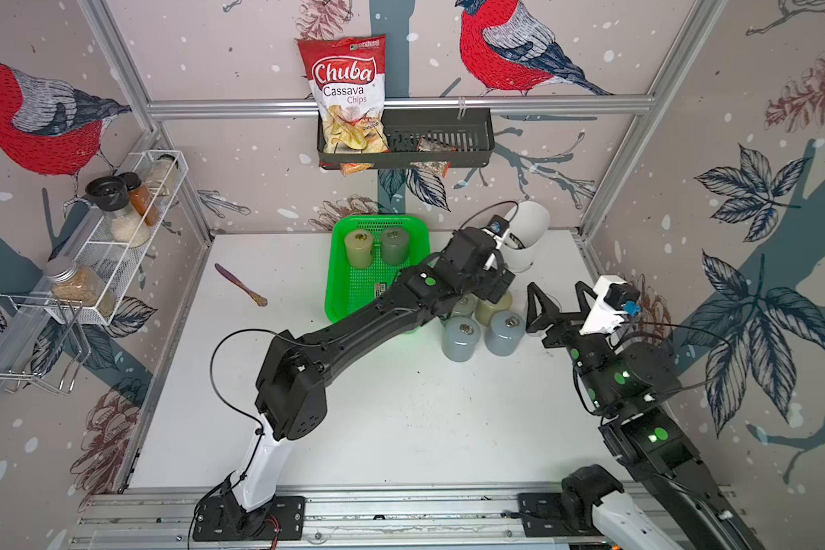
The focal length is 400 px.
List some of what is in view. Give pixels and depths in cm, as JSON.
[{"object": "Chuba cassava chips bag", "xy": [349, 104], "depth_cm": 85.2}, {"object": "small snack packet", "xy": [428, 145], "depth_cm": 92.5}, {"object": "purple gold butter knife", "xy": [261, 301], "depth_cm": 106.9}]
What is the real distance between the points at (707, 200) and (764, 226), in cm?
13.1
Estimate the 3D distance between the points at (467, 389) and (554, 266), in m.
0.484
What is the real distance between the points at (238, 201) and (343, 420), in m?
0.708
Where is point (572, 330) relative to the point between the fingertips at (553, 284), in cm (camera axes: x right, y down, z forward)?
-1.2, 6.2, -9.0
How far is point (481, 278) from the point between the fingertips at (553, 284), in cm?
11.9
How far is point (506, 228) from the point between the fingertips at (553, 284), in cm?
12.3
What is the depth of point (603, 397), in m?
0.544
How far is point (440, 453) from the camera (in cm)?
83.2
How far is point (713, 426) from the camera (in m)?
0.814
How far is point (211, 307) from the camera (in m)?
1.066
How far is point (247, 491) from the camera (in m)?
0.610
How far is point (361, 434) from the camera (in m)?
0.855
